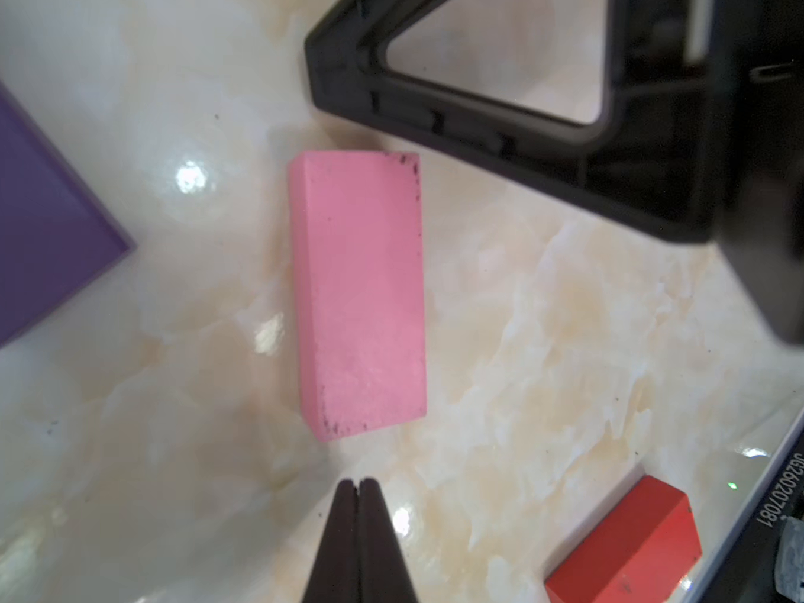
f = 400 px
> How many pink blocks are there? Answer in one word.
One
> I need the approach-axis distance from the fingertips to the pink block seen at (358, 295). Measure in cm.
~1.7 cm
> what correction lines the end effector up with the pink block seen at (358, 295)? horizontal and vertical
Measure in cm.
0.0 cm to the left / 4.4 cm up
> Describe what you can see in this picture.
A pink rectangular block lies near the middle of a shiny surface, with part of a purple object at the left edge and part of a red block at the lower right. A black frame-like part with a triangular opening comes in from the upper right, and a dark pointed shape sticks up from the bottom edge. Bright spots of light reflect off the surface.
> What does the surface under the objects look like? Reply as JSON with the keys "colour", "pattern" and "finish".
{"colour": "cream and beige", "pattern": "marbled", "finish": "glossy"}
